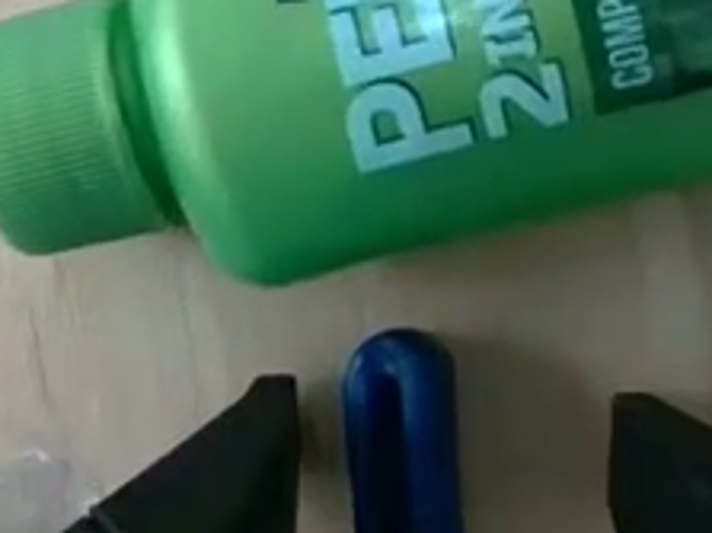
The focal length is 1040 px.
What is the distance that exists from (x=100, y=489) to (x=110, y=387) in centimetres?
1.1

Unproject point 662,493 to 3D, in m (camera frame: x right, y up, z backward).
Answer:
(0.026, -0.019, -0.087)

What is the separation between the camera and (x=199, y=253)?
110 mm

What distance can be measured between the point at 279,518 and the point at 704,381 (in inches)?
1.81

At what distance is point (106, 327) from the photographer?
0.371 feet

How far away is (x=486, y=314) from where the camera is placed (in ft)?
0.351

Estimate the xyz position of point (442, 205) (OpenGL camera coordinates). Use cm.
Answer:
(0.7, 0.5, -8.3)

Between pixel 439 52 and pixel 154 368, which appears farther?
pixel 154 368

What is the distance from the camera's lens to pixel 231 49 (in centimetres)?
8.0

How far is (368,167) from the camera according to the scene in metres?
0.081

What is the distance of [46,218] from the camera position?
0.090m

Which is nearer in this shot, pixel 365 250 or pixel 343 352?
pixel 365 250

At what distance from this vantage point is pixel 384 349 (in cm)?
10.1

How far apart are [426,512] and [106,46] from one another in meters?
0.053

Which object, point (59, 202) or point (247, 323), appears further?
point (247, 323)

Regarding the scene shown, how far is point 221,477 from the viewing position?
0.271 ft

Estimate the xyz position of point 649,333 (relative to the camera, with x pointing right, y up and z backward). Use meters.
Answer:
(0.030, -0.007, -0.106)

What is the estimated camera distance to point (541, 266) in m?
0.106

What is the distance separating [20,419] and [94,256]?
0.021 m
